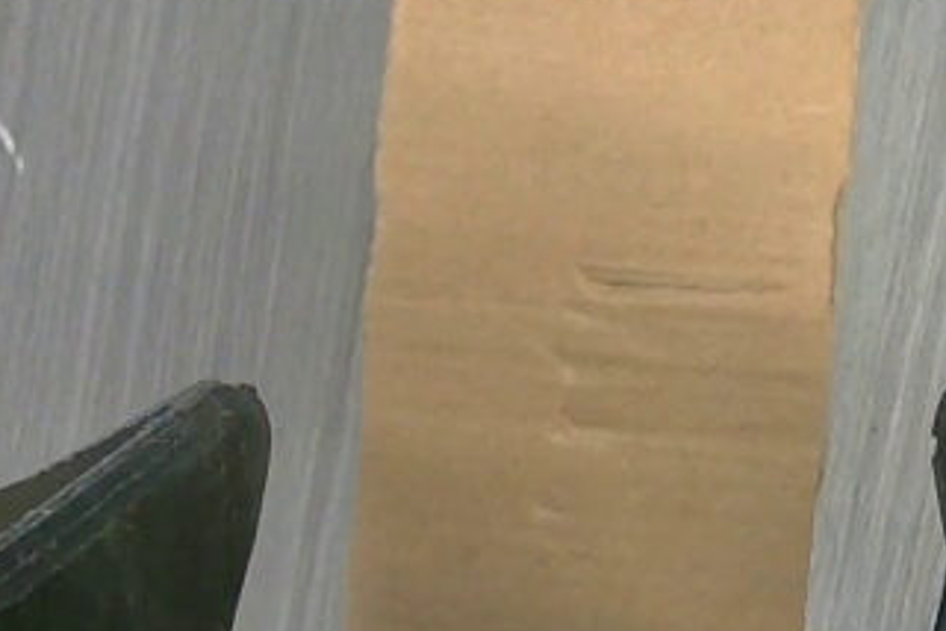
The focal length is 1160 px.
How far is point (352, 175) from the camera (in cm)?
42.5
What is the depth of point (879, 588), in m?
0.411
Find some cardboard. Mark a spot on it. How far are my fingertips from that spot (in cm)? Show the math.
Where the fingertips would meet: pixel (598, 410), depth ≈ 14.9 cm
Cardboard: pixel (617, 113), depth ≈ 15.2 cm
Ahead = object depth - fingertip depth = 15.2 - 14.9 = 0.3 cm
Right of the fingertips ≈ 0.2 cm
Down from the fingertips ≈ -3.8 cm
Straight-line distance = sqrt(ahead^2 + right^2 + down^2) = sqrt(0.3^2 + 0.2^2 + (-3.8)^2) = 3.8 cm
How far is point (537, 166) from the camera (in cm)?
15.2
